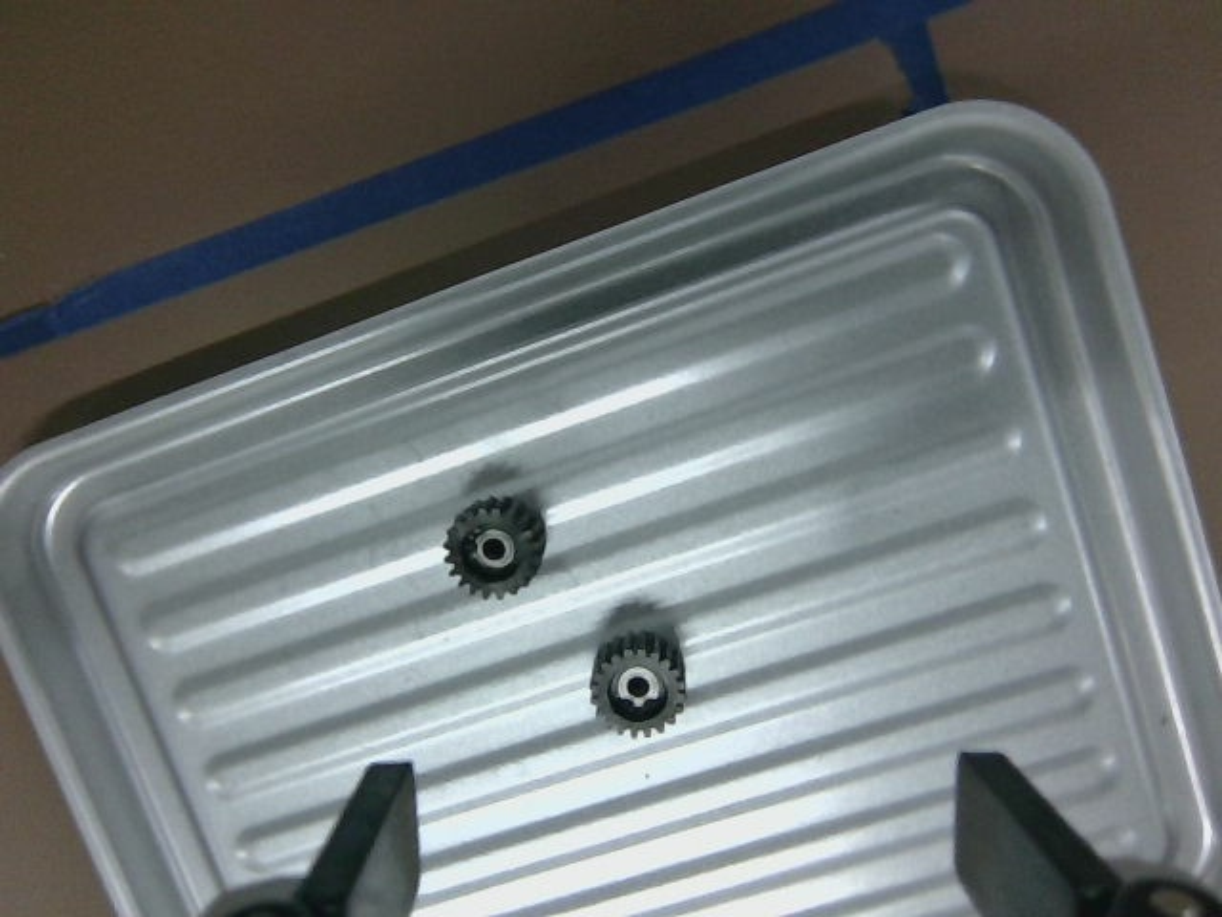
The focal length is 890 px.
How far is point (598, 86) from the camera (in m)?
0.191
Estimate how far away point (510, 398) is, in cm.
19.8
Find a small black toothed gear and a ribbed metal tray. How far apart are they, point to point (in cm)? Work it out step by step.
Small black toothed gear: pixel (638, 682), depth ≈ 19.7 cm
Ribbed metal tray: pixel (829, 415), depth ≈ 19.4 cm
Gap in the image plane ≈ 7.2 cm
Depth gap = 19.7 - 19.4 = 0.3 cm
Straight-line distance = sqrt(gap in the image plane^2 + depth gap^2) = sqrt(7.2^2 + 0.3^2) = 7.2 cm
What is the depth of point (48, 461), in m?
0.200
